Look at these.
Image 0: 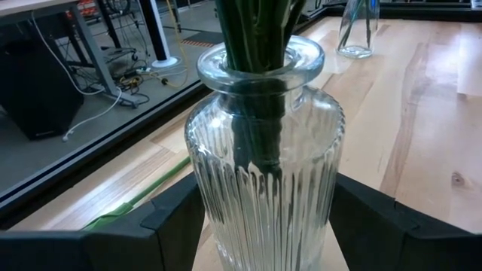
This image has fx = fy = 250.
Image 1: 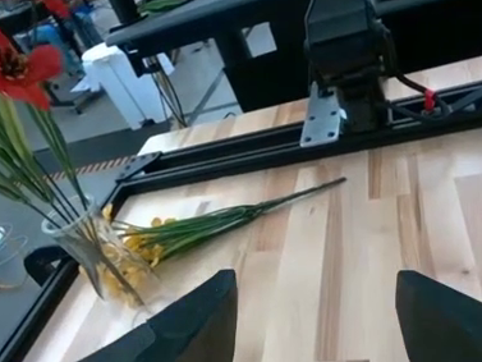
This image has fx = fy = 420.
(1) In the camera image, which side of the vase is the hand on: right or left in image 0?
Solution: Left.
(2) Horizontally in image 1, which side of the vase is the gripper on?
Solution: Right.
